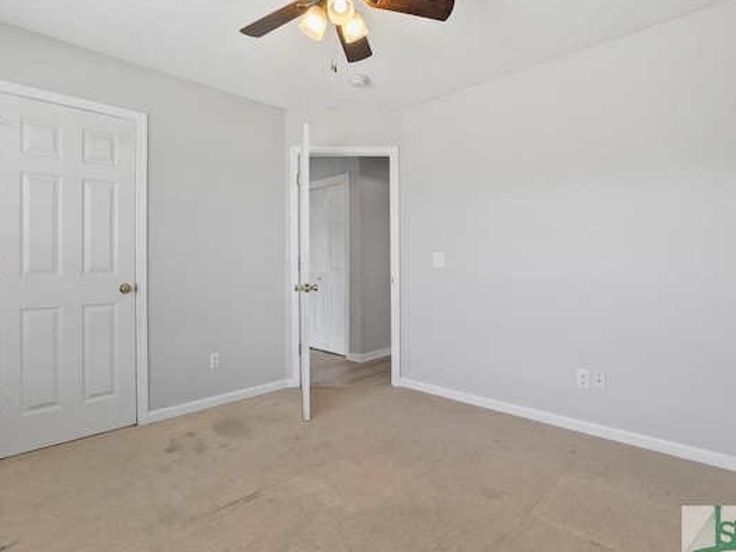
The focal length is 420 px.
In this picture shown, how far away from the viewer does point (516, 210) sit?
3005 mm

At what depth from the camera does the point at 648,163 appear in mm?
2412

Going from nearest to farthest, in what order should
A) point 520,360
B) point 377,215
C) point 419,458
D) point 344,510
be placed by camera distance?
point 344,510 < point 419,458 < point 520,360 < point 377,215

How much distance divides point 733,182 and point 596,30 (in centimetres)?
114

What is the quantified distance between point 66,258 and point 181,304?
77 centimetres

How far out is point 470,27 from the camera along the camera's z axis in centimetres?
237

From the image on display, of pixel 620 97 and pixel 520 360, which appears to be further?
pixel 520 360

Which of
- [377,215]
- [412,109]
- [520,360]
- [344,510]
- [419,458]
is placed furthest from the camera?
[377,215]

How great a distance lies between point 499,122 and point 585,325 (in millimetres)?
1555

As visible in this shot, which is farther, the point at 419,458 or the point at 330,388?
the point at 330,388

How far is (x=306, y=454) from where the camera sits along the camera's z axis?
243 centimetres

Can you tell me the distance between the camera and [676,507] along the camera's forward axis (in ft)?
6.13

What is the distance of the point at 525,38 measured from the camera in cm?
250

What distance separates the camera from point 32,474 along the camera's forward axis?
225 centimetres

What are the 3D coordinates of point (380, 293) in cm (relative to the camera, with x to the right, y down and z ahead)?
(15, 20, 497)

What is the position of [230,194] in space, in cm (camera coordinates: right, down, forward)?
(-109, -66, 338)

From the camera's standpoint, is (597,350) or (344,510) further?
(597,350)

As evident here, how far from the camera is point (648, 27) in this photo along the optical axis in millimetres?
2368

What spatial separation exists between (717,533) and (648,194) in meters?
1.70

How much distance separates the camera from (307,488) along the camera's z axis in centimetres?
207

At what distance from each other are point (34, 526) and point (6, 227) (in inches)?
61.7

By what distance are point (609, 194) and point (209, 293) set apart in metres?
2.88

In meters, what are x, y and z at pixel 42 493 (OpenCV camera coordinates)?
(-1.55, 1.04, 2.07)
